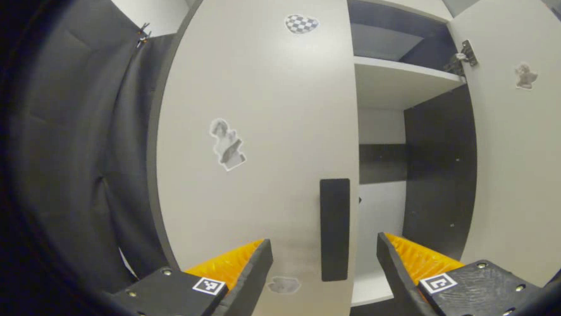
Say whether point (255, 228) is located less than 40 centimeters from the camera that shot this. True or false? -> true
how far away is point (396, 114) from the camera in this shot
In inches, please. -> 19.5 inches
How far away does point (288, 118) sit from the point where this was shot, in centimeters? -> 23.9 centimeters
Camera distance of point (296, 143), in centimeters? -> 24.0 centimeters
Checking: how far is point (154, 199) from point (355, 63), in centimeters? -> 36.0 centimeters
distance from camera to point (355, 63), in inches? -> 9.5 inches
